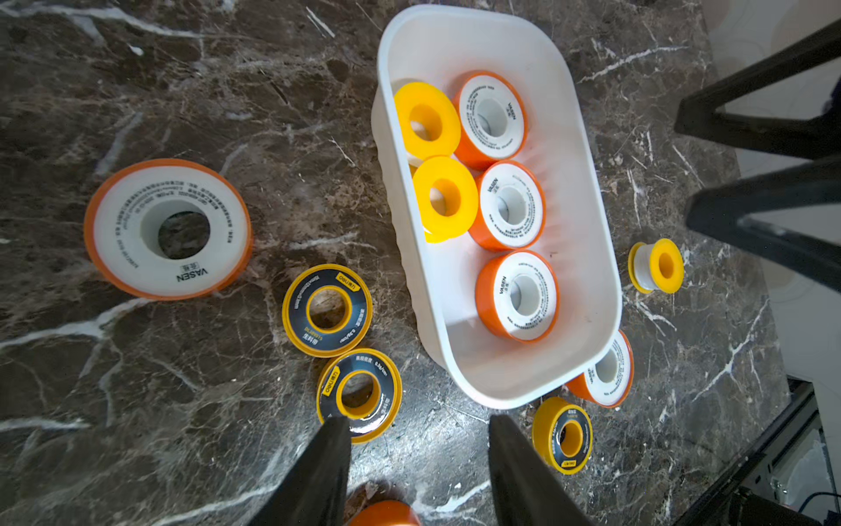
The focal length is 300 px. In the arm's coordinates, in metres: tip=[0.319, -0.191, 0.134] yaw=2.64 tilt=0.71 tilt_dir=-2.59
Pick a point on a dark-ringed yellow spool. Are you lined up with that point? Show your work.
Dark-ringed yellow spool: at (360, 393)
Where the gripper would land if lowered vertically: (352, 366)
Gap right in the picture ≈ 0.010 m
Gap up in the picture ≈ -0.020 m
Picture right, in the arm's axes = (cos(yaw), sin(yaw)) = (cos(2.64), sin(2.64)) = (-0.877, 0.481)
Picture up, in the arm's axes = (-sin(yaw), cos(yaw)) = (-0.481, -0.877)
Move = gap right * picture right + gap up * picture up = 0.010 * (-0.877, 0.481) + (-0.020) * (-0.481, -0.877) = (0.001, 0.022) m
Goal = tip + move = (0.319, -0.191) + (0.001, 0.022) = (0.320, -0.169) m
Distance to move = sqrt(0.001^2 + 0.022^2) = 0.022 m
Lined up (within 0.02 m)? 0.022 >= 0.02, so no
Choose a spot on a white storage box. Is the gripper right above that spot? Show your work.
White storage box: at (588, 191)
Where the gripper would land if lowered vertically: (352, 366)
Gap right in the picture ≈ 0.168 m
Gap up in the picture ≈ 0.120 m
Picture right, in the arm's axes = (cos(yaw), sin(yaw)) = (cos(2.64), sin(2.64)) = (-0.877, 0.481)
Picture up, in the arm's axes = (-sin(yaw), cos(yaw)) = (-0.481, -0.877)
Move = gap right * picture right + gap up * picture up = 0.168 * (-0.877, 0.481) + 0.120 * (-0.481, -0.877) = (-0.205, -0.024) m
Goal = tip + move = (0.319, -0.191) + (-0.205, -0.024) = (0.114, -0.215) m
Distance to move = sqrt((-0.205)^2 + (-0.024)^2) = 0.206 m
Lined up (within 0.02 m)? 0.206 >= 0.02, so no
